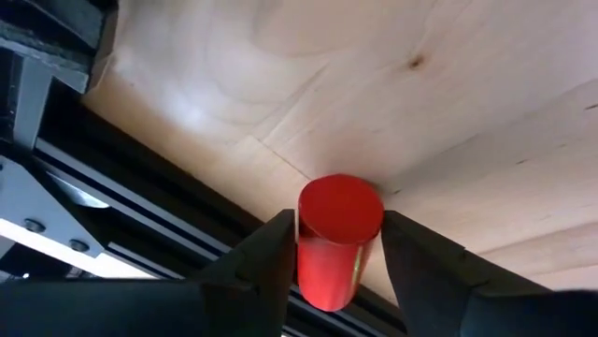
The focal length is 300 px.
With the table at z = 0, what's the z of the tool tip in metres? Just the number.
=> 0.017
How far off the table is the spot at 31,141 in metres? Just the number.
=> 0.021
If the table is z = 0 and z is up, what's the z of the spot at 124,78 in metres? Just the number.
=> 0.000
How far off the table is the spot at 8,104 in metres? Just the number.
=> 0.018
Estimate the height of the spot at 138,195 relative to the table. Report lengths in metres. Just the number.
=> 0.020
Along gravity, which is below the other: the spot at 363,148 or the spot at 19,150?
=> spot at 363,148
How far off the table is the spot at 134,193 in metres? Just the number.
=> 0.020
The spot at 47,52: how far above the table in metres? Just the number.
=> 0.031
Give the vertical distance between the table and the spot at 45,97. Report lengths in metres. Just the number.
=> 0.021
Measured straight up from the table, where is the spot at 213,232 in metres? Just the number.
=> 0.018
